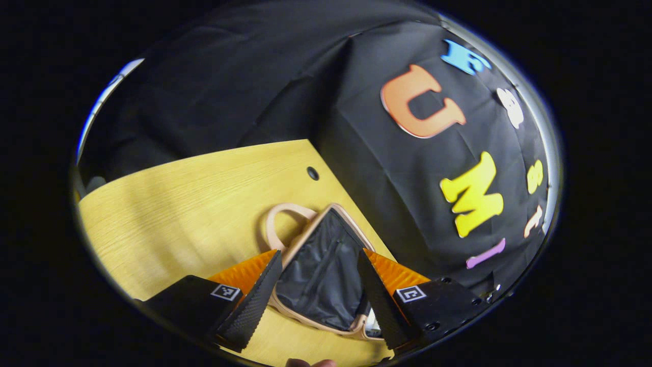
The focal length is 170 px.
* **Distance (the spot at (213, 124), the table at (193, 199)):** 0.361 m
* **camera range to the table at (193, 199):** 0.152 m
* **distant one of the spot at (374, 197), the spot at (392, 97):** the spot at (374, 197)
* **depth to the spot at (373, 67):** 0.356 m
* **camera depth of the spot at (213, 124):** 0.371 m
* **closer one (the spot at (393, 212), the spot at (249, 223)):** the spot at (249, 223)
